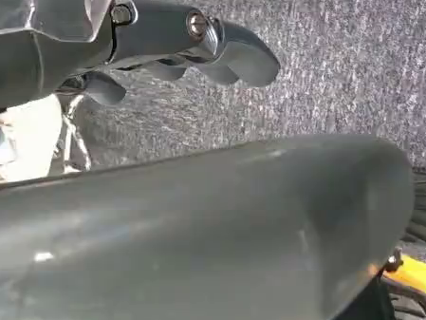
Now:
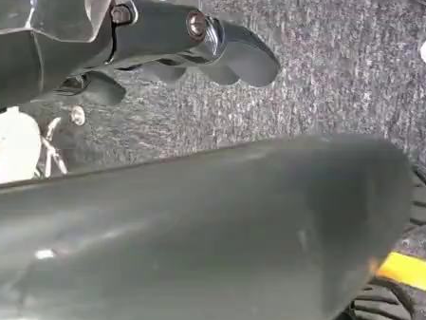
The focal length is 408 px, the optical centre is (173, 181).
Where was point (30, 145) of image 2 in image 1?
[52, 122]
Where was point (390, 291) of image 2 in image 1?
[417, 303]
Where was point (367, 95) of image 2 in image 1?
[414, 97]
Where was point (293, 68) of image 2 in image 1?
[334, 62]
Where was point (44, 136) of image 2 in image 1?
[65, 113]
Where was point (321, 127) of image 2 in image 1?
[358, 127]
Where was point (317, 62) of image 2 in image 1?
[361, 57]
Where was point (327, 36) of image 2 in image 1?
[376, 30]
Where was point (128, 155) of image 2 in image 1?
[150, 138]
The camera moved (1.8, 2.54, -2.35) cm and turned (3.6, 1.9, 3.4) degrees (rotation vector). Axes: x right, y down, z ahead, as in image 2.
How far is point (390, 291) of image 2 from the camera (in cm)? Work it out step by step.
Match in image 1: (417, 303)
Lens distortion: small
Corrected for the turn = (417, 303) rotated by (-3.6, -1.9, -3.4) degrees = (411, 314)
Parallax in y = 314 − 291 = 23 px
Pixels from centre = 314 − 181 = 133 px
Depth = (focal length × move down − pixels from centre × move ahead) / parallax = (408 × 2.54 − 133 × (-2.35)) / 23 = (1036.32 − (-312.55)) / 23 = 1348.87 / 23 = 58.6 cm
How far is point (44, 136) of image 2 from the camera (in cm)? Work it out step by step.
Match in image 1: (65, 113)
Lens distortion: small
Corrected for the turn = (65, 113) rotated by (-3.6, -1.9, -3.4) degrees = (48, 145)
Parallax in y = 145 − 136 = 9 px, too small to triangulate
Estimated depth ≈ 109.0 cm
